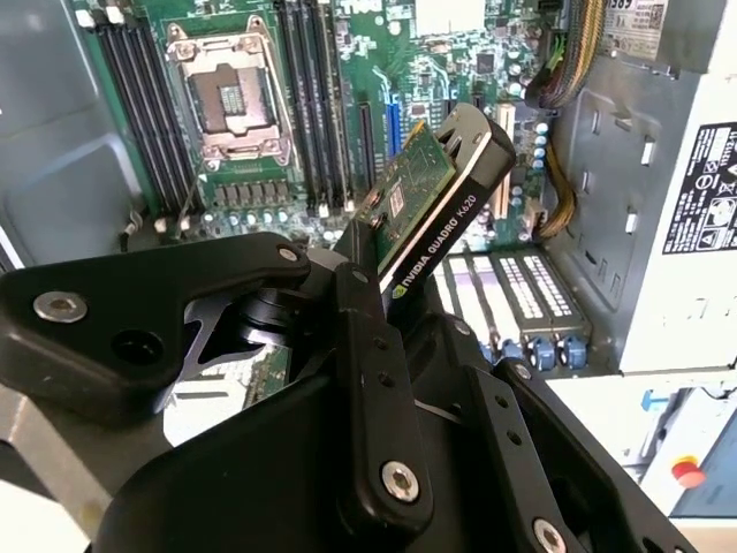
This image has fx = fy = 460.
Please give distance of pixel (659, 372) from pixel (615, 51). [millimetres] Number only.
188
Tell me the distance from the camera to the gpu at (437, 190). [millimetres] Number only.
128
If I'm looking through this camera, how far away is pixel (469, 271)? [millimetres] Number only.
374
